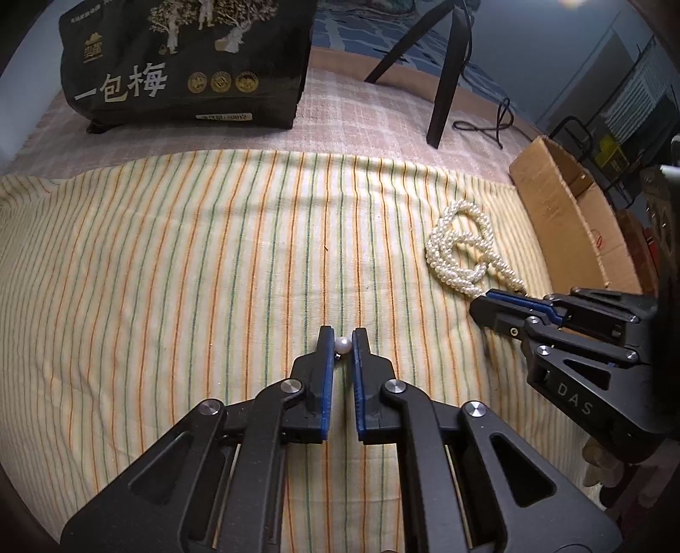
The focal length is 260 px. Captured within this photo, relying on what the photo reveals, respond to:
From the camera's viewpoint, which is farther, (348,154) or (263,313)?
(348,154)

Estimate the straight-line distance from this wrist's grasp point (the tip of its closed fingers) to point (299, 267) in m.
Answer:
0.042

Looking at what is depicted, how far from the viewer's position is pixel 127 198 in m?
0.126

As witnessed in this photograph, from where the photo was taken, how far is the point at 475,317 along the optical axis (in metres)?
0.150

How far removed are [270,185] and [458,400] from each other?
0.171 metres

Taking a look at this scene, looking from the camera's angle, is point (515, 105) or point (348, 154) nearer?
point (348, 154)

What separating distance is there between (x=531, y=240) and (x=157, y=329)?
11.78 inches

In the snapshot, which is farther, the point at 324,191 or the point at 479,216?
the point at 479,216

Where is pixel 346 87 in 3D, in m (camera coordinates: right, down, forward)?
(0.006, -0.200, 0.242)

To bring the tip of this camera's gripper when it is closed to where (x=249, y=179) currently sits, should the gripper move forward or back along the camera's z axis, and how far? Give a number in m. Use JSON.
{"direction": "forward", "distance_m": 0.022}

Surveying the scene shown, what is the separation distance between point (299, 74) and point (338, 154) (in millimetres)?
68

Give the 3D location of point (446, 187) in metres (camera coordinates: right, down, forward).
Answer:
(0.084, -0.064, 0.191)

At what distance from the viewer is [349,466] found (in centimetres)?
10.0

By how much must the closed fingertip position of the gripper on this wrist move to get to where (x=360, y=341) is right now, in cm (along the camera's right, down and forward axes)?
(0.9, -0.3, -1.9)

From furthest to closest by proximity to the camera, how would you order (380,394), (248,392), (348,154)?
(348,154)
(248,392)
(380,394)

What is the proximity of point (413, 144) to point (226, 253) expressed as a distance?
0.616 feet

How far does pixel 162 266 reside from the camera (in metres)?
0.117

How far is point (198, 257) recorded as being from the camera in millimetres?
125

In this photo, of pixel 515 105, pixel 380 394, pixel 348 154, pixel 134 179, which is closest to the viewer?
pixel 380 394

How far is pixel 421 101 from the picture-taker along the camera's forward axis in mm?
274

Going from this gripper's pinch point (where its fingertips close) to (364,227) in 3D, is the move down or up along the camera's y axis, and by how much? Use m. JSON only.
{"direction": "up", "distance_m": 0.060}

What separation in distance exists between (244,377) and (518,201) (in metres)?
0.291

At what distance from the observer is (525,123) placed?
0.403 meters

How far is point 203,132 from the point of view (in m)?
0.165

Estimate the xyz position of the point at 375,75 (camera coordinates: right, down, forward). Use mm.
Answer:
(44, -236, 257)

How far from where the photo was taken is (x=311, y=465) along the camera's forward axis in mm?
97

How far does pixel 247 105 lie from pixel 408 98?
0.208m
